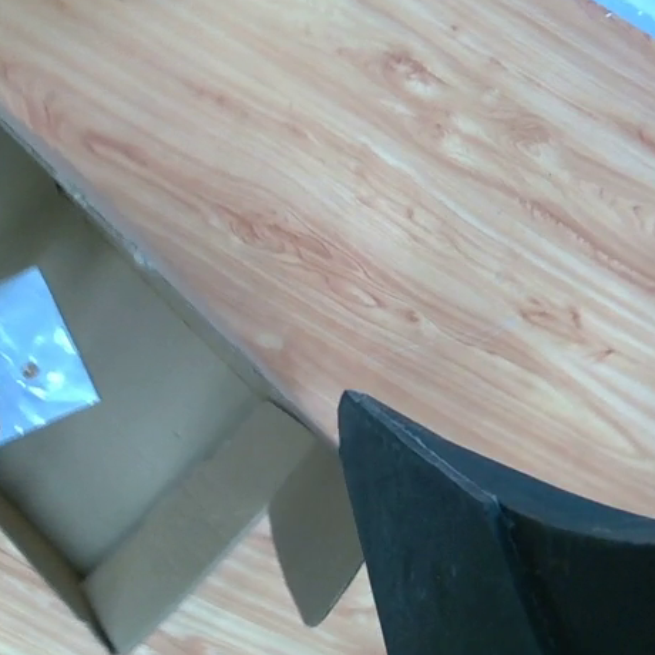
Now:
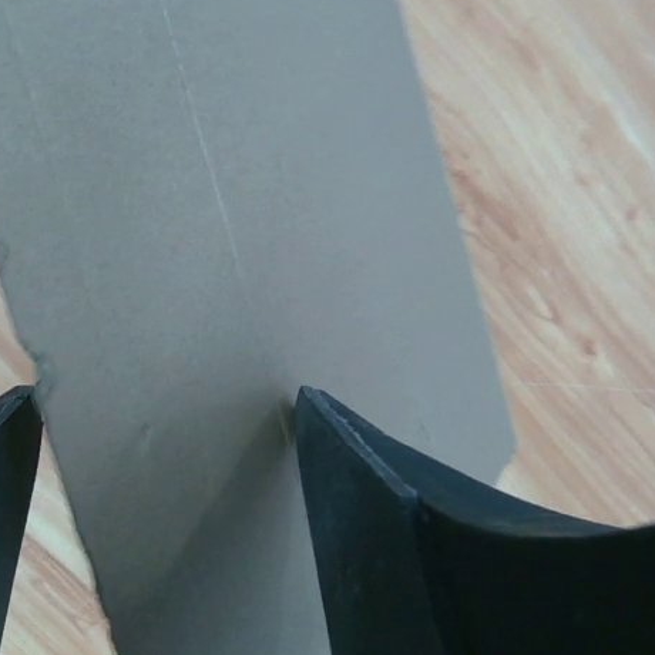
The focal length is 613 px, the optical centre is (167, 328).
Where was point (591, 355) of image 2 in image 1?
[415, 321]
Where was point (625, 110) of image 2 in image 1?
[380, 143]
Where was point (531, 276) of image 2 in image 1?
[350, 280]
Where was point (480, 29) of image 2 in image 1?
[255, 123]
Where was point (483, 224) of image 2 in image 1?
[301, 254]
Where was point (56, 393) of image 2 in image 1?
moved
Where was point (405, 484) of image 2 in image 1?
on the gripper
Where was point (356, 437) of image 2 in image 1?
on the gripper
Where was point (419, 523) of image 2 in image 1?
on the gripper
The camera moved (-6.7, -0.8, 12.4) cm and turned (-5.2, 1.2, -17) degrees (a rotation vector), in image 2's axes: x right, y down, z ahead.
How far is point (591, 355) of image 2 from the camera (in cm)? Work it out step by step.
Same point in image 1: (415, 321)
Lens distortion: small
Corrected for the turn = (415, 321) rotated by (5.2, -1.2, 17) degrees = (400, 337)
Disparity in x = 400 − 591 = -191 px
Pixels from centre = 400 − 167 = 233 px
Depth = (focal length × move right − pixels from centre × move ahead) / disparity = (613 × (-6.7) − 233 × 12.4) / (-191) = (-4107.1 − 2889.2) / (-191) = -6996.3 / (-191) = 36.6 cm
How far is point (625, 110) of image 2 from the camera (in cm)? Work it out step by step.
Same point in image 1: (380, 143)
Lens distortion: too large to triangulate
Depth ≈ 35.8 cm
